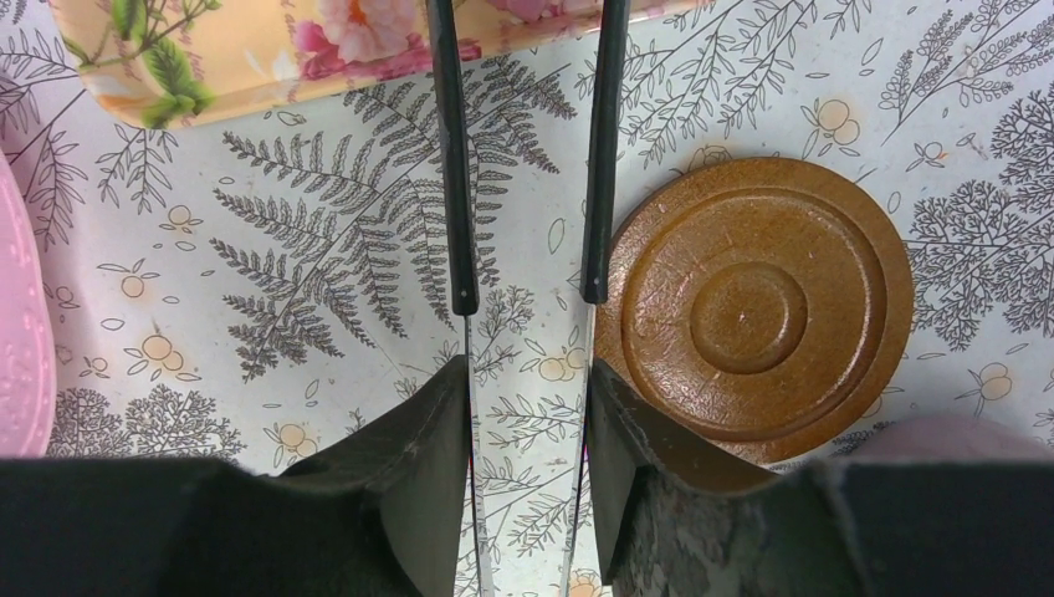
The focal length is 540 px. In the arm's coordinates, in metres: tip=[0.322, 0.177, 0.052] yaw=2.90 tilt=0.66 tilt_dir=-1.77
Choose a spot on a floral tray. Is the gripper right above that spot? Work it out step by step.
Floral tray: pixel (188, 61)
Where the gripper would land: (535, 326)
Error right in the image: about -0.113 m
Error up in the image: about 0.091 m
Image right, in the arm's axes = (cos(yaw), sin(yaw)) = (cos(2.90), sin(2.90)) = (-0.971, 0.239)
Image up, in the arm's axes = (-sin(yaw), cos(yaw)) = (-0.239, -0.971)
Move = error right * image right + error up * image up = -0.113 * (-0.971, 0.239) + 0.091 * (-0.239, -0.971) = (0.088, -0.115) m
Goal = tip + move = (0.322, 0.177) + (0.088, -0.115) = (0.410, 0.062) m
Length of the move = sqrt(0.088^2 + (-0.115)^2) = 0.145 m
Lined up (within 0.02 m)? 0.145 >= 0.02, so no
